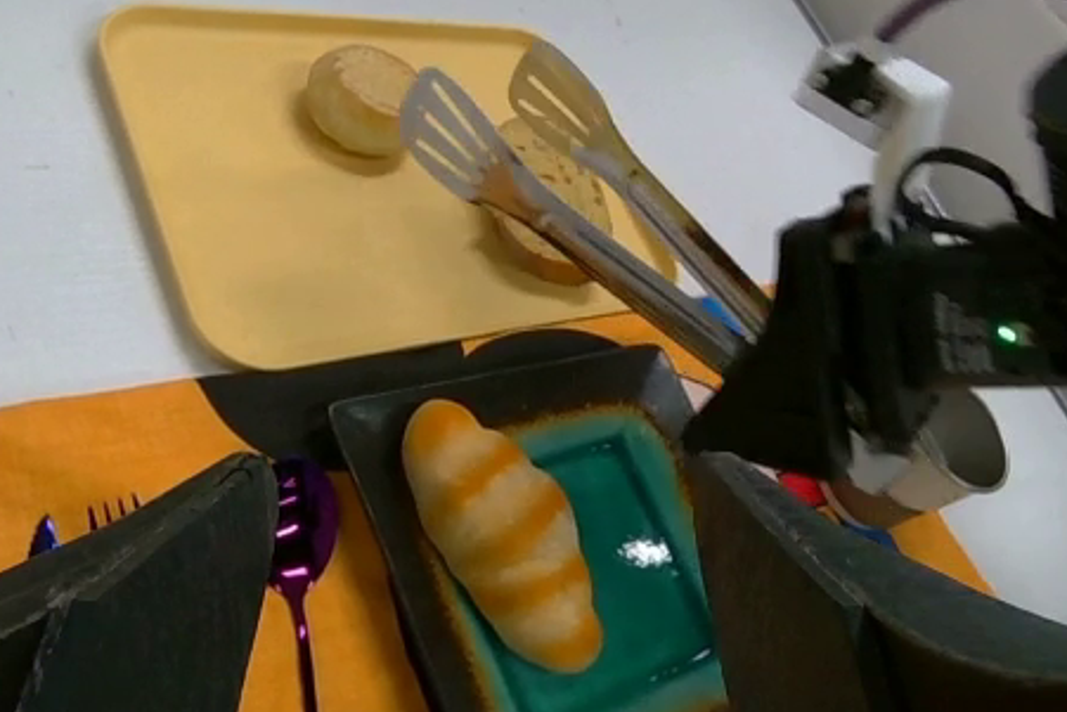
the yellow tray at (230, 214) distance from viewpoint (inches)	17.7
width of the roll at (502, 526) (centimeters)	6.0
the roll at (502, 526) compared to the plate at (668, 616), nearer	roll
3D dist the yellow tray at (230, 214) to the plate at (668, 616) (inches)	11.4
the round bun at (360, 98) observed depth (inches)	18.9
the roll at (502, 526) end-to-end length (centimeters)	12.8
